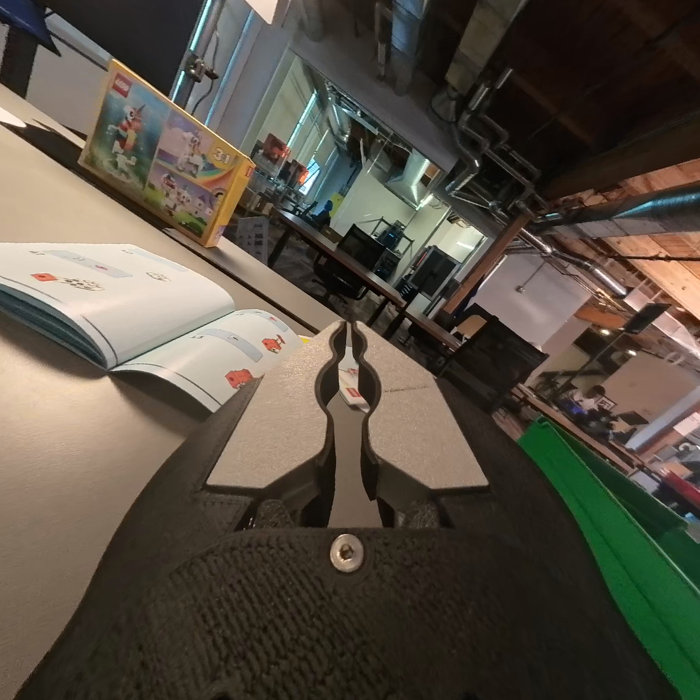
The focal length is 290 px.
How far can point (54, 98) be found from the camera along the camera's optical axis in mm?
2530

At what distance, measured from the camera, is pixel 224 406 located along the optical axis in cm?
8.6

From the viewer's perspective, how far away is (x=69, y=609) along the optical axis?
0.309ft

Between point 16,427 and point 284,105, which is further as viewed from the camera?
point 284,105

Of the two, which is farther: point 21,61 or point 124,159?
point 21,61

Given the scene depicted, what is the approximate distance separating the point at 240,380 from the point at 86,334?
0.295 ft

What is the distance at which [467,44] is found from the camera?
8.908ft

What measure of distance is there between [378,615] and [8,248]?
1.003ft

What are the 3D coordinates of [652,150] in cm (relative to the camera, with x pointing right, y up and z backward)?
(264.0, 173.9, -256.4)

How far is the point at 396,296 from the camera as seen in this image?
240.5cm

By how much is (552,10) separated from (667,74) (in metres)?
1.12

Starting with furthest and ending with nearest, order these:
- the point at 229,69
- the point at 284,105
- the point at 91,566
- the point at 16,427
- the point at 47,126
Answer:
1. the point at 284,105
2. the point at 229,69
3. the point at 47,126
4. the point at 16,427
5. the point at 91,566

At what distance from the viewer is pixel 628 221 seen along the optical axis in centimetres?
305.7

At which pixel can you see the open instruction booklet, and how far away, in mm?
[125, 303], 204 mm

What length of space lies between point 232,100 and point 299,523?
576.8 cm

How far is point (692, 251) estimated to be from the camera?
3624mm

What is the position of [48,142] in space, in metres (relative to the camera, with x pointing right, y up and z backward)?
(-0.426, 0.294, -0.415)

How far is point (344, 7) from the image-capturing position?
3898 millimetres
